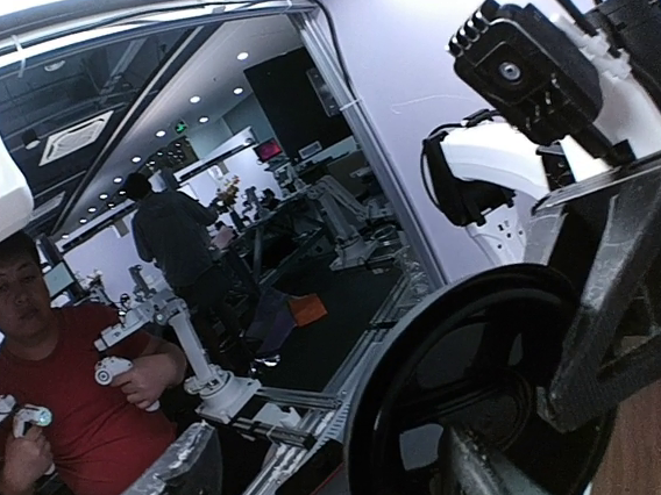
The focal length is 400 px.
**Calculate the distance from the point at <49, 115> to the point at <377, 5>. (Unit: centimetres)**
425.3

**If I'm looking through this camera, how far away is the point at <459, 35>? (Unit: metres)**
0.120

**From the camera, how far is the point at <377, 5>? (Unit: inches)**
22.1

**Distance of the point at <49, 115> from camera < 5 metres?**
yes

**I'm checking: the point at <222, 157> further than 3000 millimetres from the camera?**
yes

